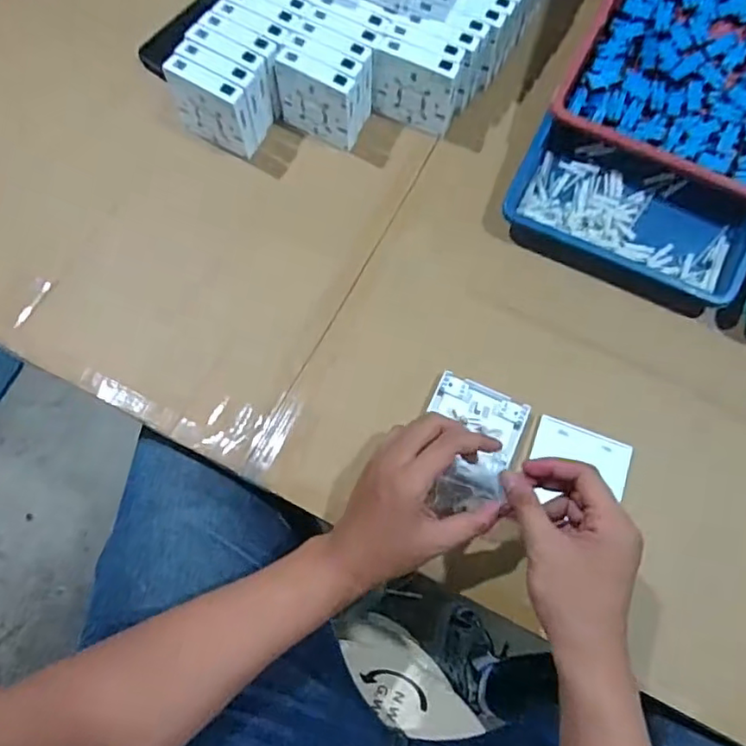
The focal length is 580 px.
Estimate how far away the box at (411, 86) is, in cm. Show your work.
Edges: (373, 66), (457, 98)
Physical size: about 9.6 cm
Size in pixels = sqrt((457 - 373)^2 + (98 - 66)^2) = 90 px
Distance = focal length * physical size / size in pixels = 580 * 9.6 / 90 = 61.9 cm
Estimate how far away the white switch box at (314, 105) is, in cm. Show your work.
Edges: (276, 80), (364, 122)
Physical size: about 10.2 cm
Size in pixels = sqrt((364 - 276)^2 + (122 - 80)^2) = 98 px
Distance = focal length * physical size / size in pixels = 580 * 10.2 / 98 = 60.4 cm
